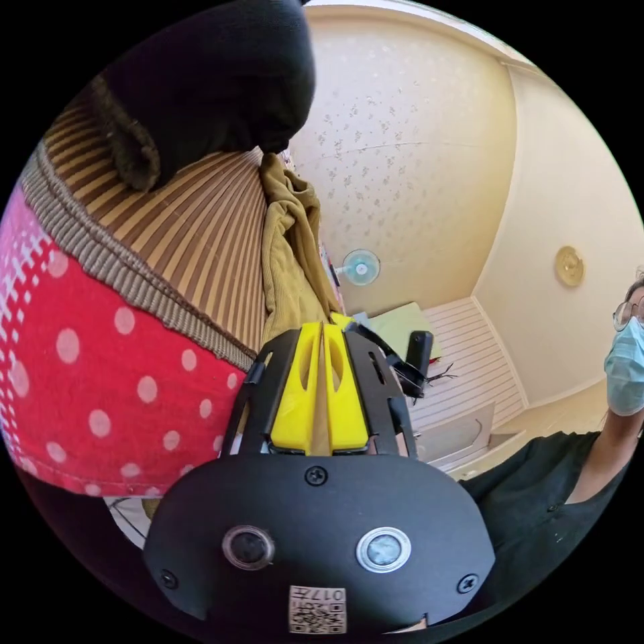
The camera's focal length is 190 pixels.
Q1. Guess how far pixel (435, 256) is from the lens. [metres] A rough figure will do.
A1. Somewhere near 2.23 metres.

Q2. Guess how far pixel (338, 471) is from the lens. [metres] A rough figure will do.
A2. Somewhere near 0.05 metres.

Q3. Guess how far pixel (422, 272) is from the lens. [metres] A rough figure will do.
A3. Somewhere near 2.45 metres.

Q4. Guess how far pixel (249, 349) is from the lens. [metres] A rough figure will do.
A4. Somewhere near 0.12 metres.

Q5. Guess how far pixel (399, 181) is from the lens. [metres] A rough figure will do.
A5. Somewhere near 1.43 metres.

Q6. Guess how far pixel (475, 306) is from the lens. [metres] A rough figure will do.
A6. Somewhere near 2.85 metres.

